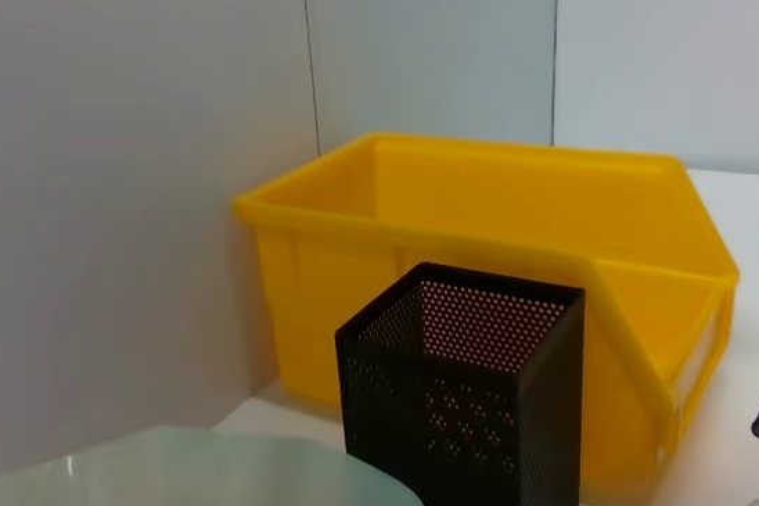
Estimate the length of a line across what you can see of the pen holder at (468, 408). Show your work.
Physical size ≈ 9.7 cm
Edges: (342, 417), (580, 422)
Size in the image = √((580 - 342)² + (422 - 417)²) = 238 px
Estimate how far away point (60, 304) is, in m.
0.356
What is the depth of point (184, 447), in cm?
34.6
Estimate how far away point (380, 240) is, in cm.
38.4
